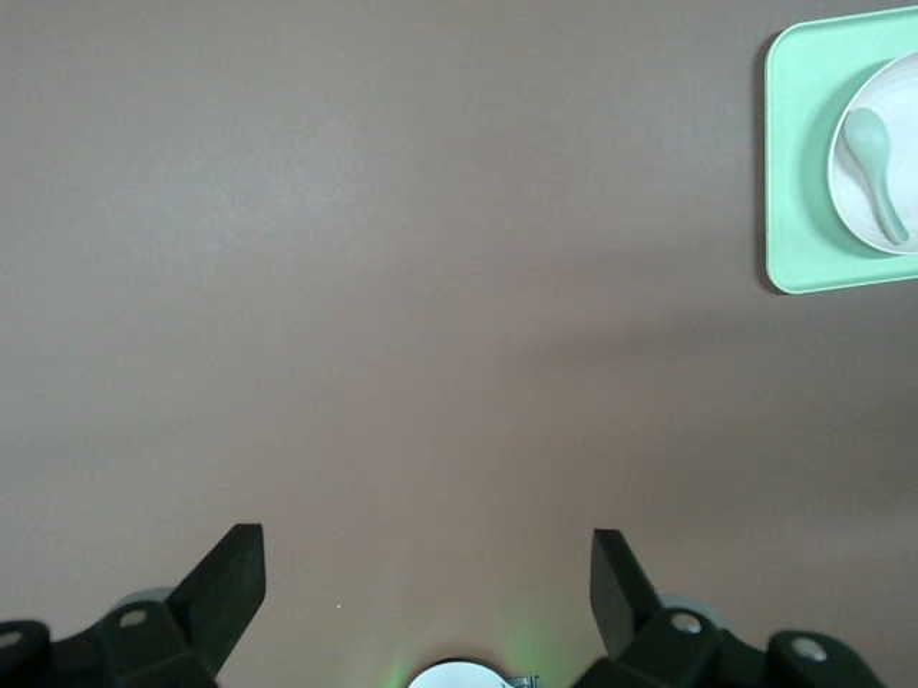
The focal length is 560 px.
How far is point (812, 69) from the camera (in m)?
0.55
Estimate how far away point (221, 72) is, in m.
0.55
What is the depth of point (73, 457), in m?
0.64
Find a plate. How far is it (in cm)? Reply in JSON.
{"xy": [857, 208], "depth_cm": 57.0}
